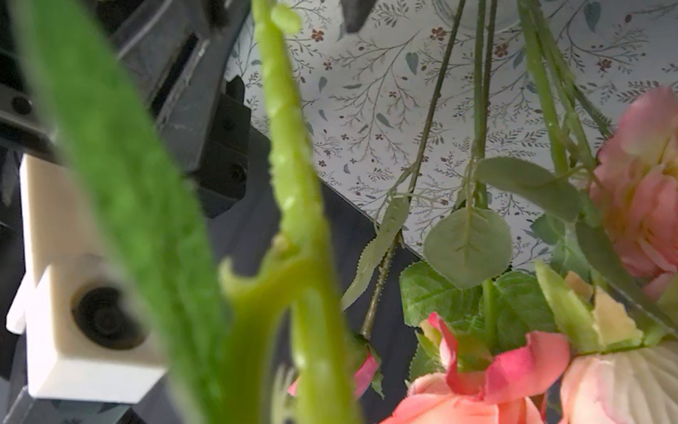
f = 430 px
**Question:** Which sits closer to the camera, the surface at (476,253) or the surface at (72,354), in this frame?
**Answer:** surface at (72,354)

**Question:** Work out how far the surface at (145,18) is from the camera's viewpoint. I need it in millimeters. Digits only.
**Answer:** 113

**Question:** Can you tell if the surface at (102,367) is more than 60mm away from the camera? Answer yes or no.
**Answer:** yes

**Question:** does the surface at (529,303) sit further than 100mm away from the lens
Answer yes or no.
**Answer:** yes

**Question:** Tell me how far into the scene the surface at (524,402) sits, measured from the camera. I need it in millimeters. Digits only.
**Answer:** 150

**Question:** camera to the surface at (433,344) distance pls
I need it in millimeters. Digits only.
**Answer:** 184

